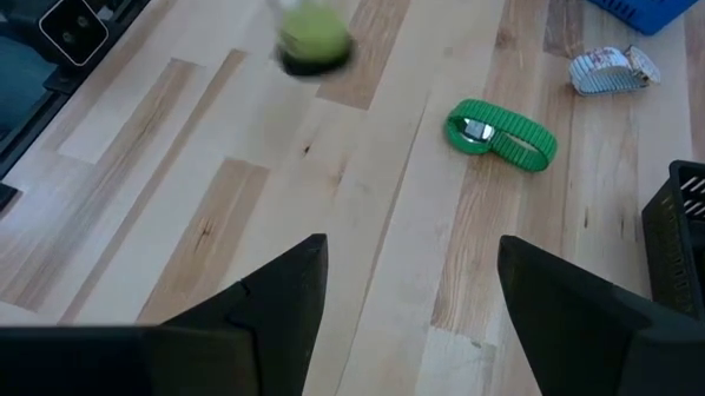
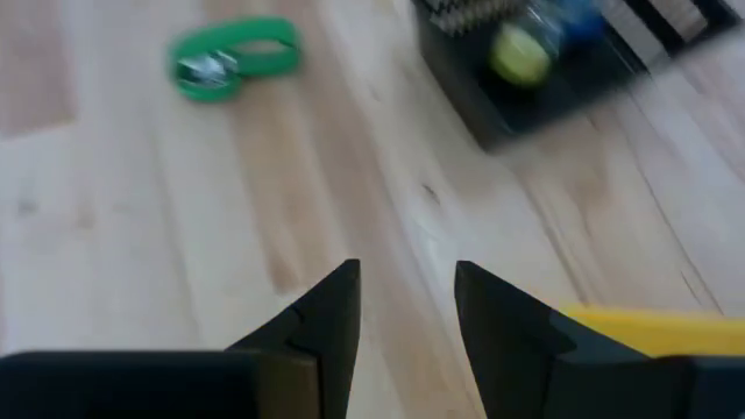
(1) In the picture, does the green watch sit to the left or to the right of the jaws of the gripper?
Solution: left
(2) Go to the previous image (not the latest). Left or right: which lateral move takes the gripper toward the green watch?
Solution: right
